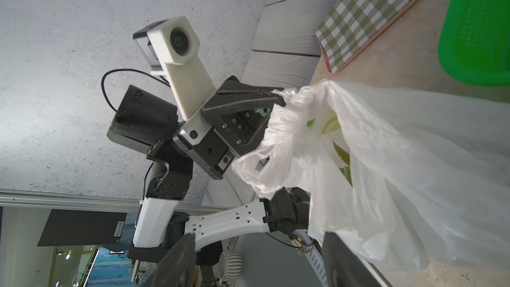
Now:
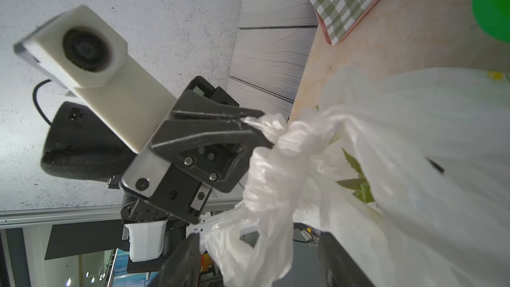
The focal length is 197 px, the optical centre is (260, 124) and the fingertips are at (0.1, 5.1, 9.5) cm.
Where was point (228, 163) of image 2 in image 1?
[251, 133]
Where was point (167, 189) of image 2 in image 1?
[207, 145]
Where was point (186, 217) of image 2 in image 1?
[214, 171]
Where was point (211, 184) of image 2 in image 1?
[236, 148]
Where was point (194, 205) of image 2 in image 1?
[220, 165]
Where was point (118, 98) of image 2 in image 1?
[185, 77]
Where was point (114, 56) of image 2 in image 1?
[191, 48]
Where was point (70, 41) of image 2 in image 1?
[173, 35]
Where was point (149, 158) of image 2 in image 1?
[199, 119]
